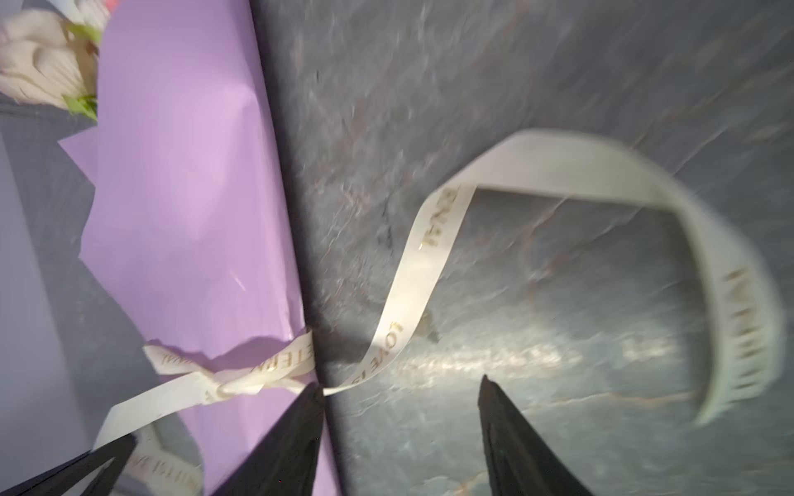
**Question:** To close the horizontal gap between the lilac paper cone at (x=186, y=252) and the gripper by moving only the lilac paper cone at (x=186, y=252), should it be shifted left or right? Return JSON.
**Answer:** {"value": "right"}

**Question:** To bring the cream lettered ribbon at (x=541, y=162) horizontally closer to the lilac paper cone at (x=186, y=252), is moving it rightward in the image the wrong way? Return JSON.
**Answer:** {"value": "yes"}

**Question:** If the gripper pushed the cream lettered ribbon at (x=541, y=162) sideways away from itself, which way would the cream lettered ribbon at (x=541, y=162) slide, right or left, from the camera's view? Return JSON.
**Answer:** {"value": "right"}

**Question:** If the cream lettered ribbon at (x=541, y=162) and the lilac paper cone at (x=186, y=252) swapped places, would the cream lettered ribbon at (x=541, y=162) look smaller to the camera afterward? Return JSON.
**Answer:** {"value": "yes"}

